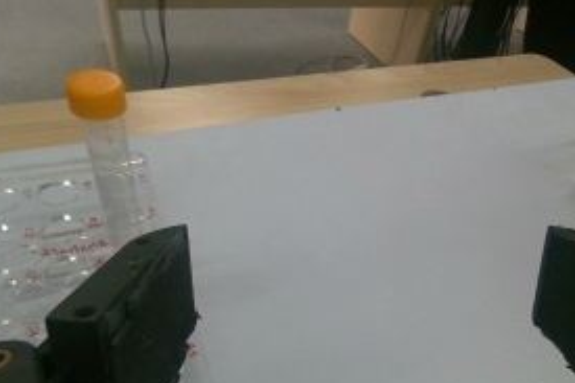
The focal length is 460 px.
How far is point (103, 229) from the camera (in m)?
0.191
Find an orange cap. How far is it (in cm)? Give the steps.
Location: (95, 86)
Edges: (68, 97), (124, 91)
Apparent size = sqrt((124 - 68)**2 + (97 - 91)**2) = 56 px
Real size ~ 2.0 cm
Distance = focal length * real size / apparent size = 460 * 2.0 / 56 = 16.4 cm
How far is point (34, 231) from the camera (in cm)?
18.6
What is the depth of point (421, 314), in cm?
27.2
